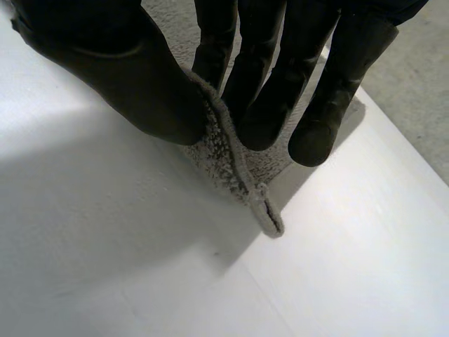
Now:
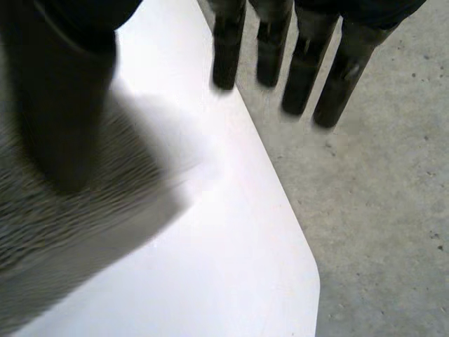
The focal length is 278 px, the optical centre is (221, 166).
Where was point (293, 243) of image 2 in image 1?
out of view
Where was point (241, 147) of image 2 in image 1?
[383, 134]
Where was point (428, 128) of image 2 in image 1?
out of view
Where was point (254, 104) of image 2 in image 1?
[379, 94]
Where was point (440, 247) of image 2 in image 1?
out of view
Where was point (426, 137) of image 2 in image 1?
out of view
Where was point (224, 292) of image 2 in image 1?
[432, 250]
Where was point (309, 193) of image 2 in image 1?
out of view
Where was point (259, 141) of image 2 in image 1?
[393, 126]
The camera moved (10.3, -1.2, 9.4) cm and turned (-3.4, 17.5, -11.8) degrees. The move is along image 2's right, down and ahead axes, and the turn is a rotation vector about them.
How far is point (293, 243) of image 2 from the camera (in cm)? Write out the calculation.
In image 1: out of view, so can't triangulate
Depth: about 47.2 cm
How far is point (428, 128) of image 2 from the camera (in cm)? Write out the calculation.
In image 1: out of view, so can't triangulate
Depth: about 42.7 cm
